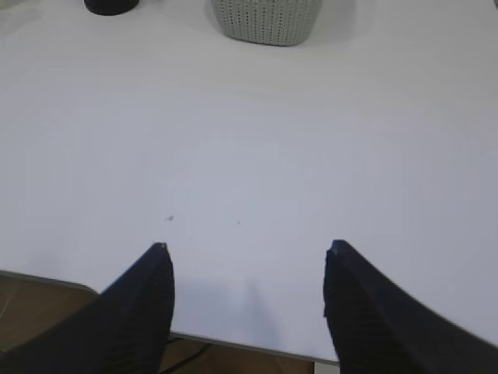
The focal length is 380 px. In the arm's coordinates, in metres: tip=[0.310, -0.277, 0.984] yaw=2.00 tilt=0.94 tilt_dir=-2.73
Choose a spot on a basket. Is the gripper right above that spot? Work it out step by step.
Basket: pixel (272, 22)
Where the gripper would land: (239, 335)
Error right in the picture ≈ 0.044 m
Error up in the picture ≈ 0.360 m
Picture right, in the arm's axes = (cos(yaw), sin(yaw)) = (cos(2.00), sin(2.00)) = (-0.416, 0.909)
Picture up, in the arm's axes = (-sin(yaw), cos(yaw)) = (-0.909, -0.416)
Move = error right × picture right + error up × picture up = 0.044 × (-0.416, 0.909) + 0.360 × (-0.909, -0.416) = (-0.346, -0.110) m
Goal = tip + move = (0.310, -0.277) + (-0.346, -0.110) = (-0.036, -0.387) m
Length of the move = √((-0.346)² + (-0.110)²) = 0.363 m
Lined up (within 0.02 m)? 0.363 ≥ 0.02, so no
